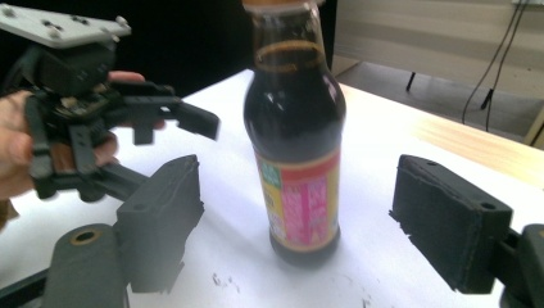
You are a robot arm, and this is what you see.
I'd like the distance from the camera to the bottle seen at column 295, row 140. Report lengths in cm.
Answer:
around 16.0 cm
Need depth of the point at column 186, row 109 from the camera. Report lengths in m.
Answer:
around 0.246 m
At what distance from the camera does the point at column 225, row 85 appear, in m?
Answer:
around 0.577 m
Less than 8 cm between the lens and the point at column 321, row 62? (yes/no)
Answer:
no
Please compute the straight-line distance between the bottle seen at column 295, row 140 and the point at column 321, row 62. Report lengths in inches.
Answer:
around 1.8 in
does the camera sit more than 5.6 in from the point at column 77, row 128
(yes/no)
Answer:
yes
